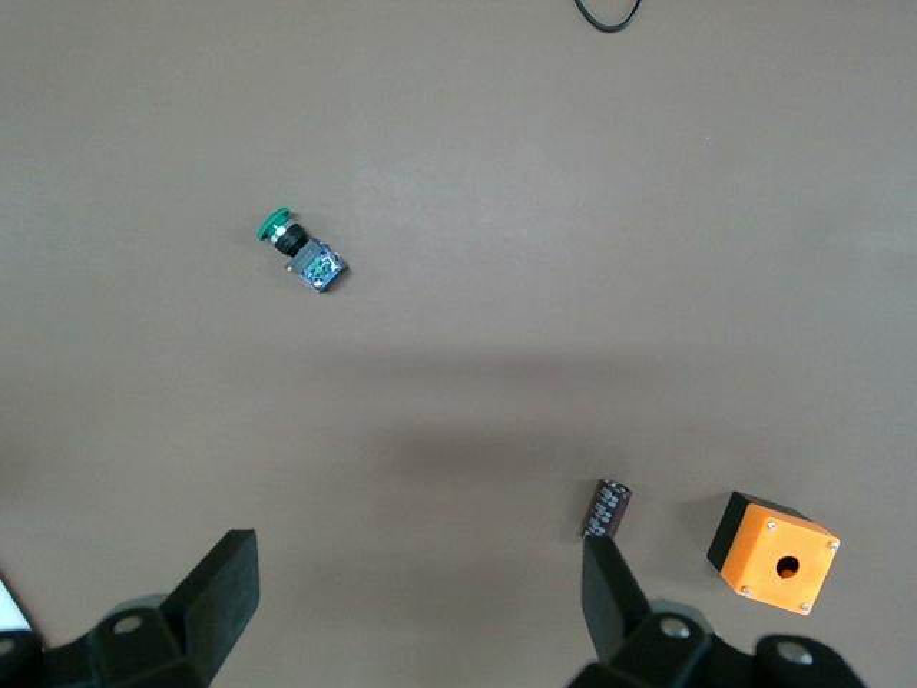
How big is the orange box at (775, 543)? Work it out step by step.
True span: about 8.9 cm
Edge pixels: (753, 598), (789, 509)
Span in pixels = sqrt((789 - 753)^2 + (598 - 509)^2) = 96 px
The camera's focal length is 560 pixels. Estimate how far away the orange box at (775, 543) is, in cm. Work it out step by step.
Depth = focal length * true span / span in pixels = 560 * 8.9 / 96 = 51.9 cm
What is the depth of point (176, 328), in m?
0.53
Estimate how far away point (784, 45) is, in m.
0.50
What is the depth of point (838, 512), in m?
0.55
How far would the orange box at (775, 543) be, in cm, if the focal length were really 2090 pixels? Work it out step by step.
Depth = focal length * true span / span in pixels = 2090 * 8.9 / 96 = 193.8 cm
